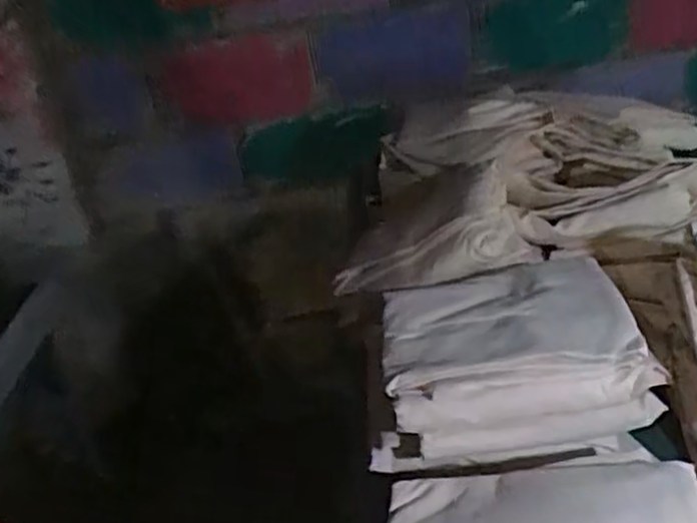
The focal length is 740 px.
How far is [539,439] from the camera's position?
63.6 centimetres

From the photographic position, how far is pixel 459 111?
117.5 centimetres

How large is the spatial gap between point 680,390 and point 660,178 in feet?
0.860

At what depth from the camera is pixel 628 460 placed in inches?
22.07

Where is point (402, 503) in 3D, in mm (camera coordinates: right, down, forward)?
(40, 180, 546)

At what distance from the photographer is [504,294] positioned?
0.742 metres

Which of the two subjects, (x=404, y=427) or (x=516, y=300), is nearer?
(x=404, y=427)

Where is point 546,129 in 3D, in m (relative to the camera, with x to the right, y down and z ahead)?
(0.287, -0.191, 1.055)

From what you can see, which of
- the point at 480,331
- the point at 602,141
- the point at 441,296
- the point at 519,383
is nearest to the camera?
the point at 519,383

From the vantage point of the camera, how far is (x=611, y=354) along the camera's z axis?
616 millimetres

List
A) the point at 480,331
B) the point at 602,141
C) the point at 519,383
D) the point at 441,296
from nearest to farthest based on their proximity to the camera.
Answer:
the point at 519,383, the point at 480,331, the point at 441,296, the point at 602,141

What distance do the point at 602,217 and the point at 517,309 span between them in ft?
0.780

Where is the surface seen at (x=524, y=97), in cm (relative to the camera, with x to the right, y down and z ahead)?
(26.1, -24.3, 108.2)

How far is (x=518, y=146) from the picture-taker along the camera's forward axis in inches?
42.79

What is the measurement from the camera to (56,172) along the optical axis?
1654mm

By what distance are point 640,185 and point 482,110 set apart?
0.318 m

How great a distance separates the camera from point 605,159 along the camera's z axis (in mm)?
1068

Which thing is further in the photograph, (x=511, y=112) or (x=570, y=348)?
(x=511, y=112)

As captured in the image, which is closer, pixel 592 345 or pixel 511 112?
pixel 592 345

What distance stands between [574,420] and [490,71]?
145.5cm

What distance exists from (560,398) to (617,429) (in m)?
0.074

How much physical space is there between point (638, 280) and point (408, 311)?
12.75 inches

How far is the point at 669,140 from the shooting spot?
114.8 cm
